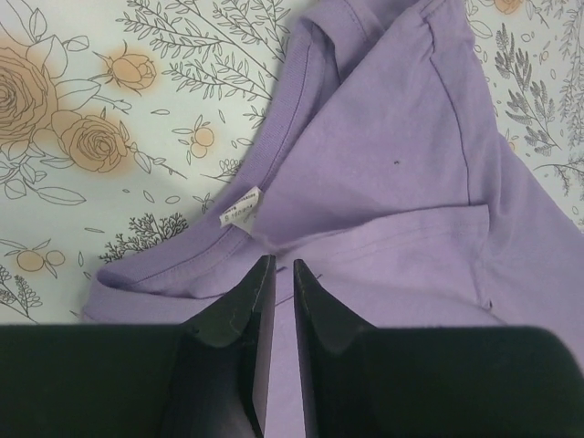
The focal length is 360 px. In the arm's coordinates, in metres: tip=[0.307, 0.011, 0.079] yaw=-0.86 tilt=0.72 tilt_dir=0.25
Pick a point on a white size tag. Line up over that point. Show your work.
White size tag: at (240, 216)
Where the gripper would land: (246, 231)
Error right in the picture ≈ -0.004 m
Error up in the picture ≈ 0.010 m
Picture right, in the arm's axes = (cos(yaw), sin(yaw)) = (cos(-0.86), sin(-0.86)) = (0.652, -0.758)
Picture up, in the arm's axes = (-sin(yaw), cos(yaw)) = (0.758, 0.652)
Move = error right · picture right + error up · picture up = -0.004 · (0.652, -0.758) + 0.010 · (0.758, 0.652) = (0.005, 0.010) m
New position = tip + move = (0.307, 0.011) + (0.005, 0.010) = (0.312, 0.021) m
Distance to move = √(0.005² + 0.010²) = 0.011 m
Lined up before the move (within 0.02 m)? 0.011 < 0.02, so yes
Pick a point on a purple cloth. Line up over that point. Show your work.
Purple cloth: at (394, 184)
Where the gripper would land: (246, 231)
Error right in the picture ≈ 0.095 m
Error up in the picture ≈ 0.023 m
Picture right, in the arm's axes = (cos(yaw), sin(yaw)) = (cos(-0.86), sin(-0.86)) = (0.652, -0.758)
Picture up, in the arm's axes = (-sin(yaw), cos(yaw)) = (0.758, 0.652)
Move = error right · picture right + error up · picture up = 0.095 · (0.652, -0.758) + 0.023 · (0.758, 0.652) = (0.079, -0.057) m
New position = tip + move = (0.307, 0.011) + (0.079, -0.057) = (0.386, -0.046) m
Distance to move = √(0.079² + (-0.057)²) = 0.097 m
Lined up before the move (within 0.02 m)? 0.097 ≥ 0.02, so no
